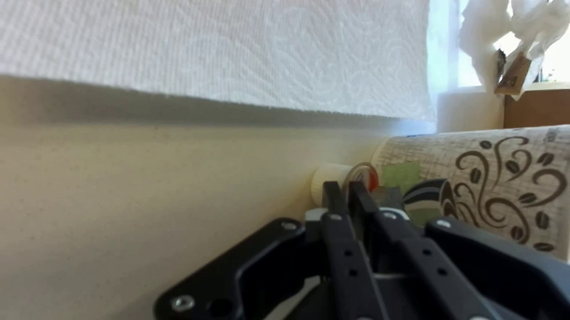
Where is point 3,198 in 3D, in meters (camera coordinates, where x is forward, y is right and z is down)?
(0.096, -0.083, 0.011)

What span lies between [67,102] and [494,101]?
496 millimetres

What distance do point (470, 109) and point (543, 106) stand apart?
0.530 feet

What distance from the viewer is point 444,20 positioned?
30.6 cm

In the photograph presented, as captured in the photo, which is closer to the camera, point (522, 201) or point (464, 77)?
point (522, 201)

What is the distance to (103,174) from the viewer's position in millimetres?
114

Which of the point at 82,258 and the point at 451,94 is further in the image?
the point at 451,94

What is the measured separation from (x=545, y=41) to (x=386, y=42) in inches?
13.06

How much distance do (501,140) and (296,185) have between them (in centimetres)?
11.7

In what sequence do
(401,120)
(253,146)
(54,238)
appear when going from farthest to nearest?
1. (401,120)
2. (253,146)
3. (54,238)

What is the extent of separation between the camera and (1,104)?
94 mm

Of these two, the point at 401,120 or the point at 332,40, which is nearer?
the point at 332,40

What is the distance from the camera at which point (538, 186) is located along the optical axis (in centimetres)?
15.7

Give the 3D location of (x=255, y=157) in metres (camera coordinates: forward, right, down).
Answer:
(0.162, -0.016, -0.003)

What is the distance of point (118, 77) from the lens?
10.2cm

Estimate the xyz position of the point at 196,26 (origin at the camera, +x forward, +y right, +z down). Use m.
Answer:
(0.126, -0.035, -0.053)

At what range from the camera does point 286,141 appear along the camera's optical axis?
17.6 centimetres

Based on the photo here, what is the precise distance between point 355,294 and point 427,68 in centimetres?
24.9

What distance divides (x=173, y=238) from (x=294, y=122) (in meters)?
0.09

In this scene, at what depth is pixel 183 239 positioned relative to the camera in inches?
5.46

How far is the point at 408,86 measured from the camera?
9.93 inches

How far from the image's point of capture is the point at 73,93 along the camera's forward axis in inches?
4.11

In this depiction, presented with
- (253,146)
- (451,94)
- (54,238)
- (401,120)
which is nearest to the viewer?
(54,238)
